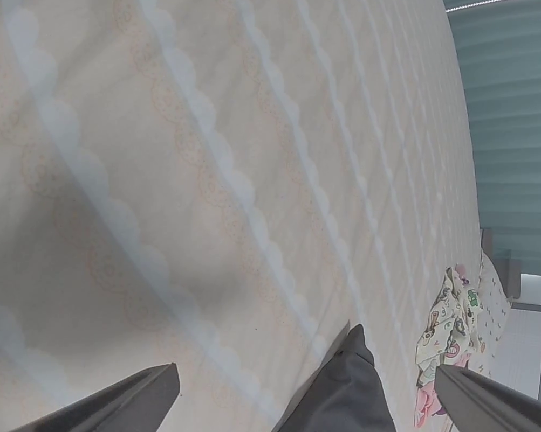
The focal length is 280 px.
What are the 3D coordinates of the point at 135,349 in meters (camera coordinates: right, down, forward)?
(-0.074, 0.070, 0.135)

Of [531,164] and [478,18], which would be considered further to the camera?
[531,164]

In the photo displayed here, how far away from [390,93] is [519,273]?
6.236 feet

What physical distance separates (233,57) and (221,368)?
0.211 meters

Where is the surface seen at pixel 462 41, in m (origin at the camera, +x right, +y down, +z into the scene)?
(0.935, -0.909, 1.093)

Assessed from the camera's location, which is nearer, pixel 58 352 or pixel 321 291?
pixel 58 352

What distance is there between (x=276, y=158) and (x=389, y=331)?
0.318 meters

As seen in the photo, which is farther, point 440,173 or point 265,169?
point 440,173

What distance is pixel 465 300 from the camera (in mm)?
578

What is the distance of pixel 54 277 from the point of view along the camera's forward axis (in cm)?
11.2

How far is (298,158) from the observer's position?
0.750ft

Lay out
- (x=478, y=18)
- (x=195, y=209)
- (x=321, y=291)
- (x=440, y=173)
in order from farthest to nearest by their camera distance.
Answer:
(x=478, y=18) → (x=440, y=173) → (x=321, y=291) → (x=195, y=209)

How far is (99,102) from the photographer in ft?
0.414

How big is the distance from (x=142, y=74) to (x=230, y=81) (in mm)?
60

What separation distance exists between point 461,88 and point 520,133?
23.69 inches

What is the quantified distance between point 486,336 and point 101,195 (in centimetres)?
144.9

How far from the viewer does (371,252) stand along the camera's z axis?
32.3 centimetres

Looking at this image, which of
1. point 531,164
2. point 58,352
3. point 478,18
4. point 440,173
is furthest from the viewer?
point 531,164

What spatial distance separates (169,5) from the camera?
0.480 feet

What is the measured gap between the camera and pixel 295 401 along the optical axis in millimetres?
221

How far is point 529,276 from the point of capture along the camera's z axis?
1402mm

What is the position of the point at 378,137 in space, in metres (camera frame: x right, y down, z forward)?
(0.135, -0.102, 0.335)

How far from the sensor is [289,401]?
0.216m
